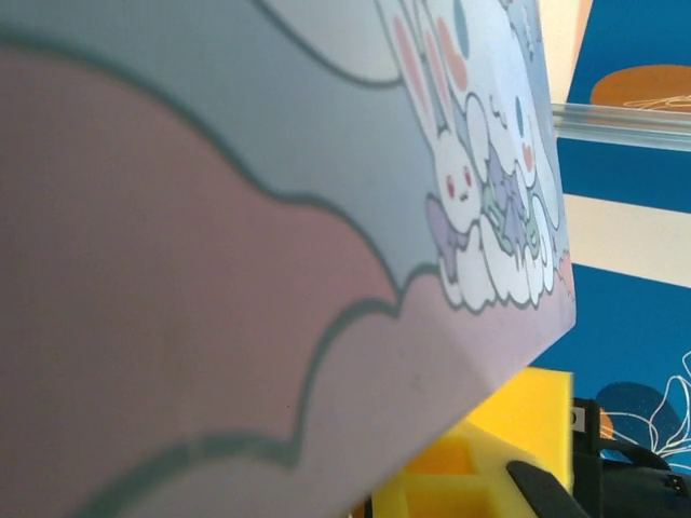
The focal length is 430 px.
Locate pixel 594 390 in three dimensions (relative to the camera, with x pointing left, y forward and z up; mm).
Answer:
(-359, 609, -191)

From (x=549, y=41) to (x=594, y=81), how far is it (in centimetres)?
10.9

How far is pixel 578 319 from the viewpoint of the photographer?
639 millimetres

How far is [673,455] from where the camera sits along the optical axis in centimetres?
56.1

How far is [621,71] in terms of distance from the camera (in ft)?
1.933

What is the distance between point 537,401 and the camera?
10.1cm

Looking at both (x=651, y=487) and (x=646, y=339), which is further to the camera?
(x=646, y=339)

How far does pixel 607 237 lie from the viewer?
65.4cm

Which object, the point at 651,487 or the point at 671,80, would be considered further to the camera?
the point at 671,80

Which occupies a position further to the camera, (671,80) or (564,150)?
(564,150)

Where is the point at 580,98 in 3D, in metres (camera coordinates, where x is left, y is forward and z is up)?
(-0.374, 0.672, 0.255)

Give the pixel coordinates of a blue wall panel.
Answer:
(637, 324)

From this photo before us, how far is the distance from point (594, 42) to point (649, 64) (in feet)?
0.269

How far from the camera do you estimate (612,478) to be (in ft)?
0.645

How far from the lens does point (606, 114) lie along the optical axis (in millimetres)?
674

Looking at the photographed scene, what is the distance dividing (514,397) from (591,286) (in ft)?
2.100

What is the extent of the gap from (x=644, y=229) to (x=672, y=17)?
290 mm

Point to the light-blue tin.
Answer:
(217, 271)

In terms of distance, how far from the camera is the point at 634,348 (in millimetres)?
606
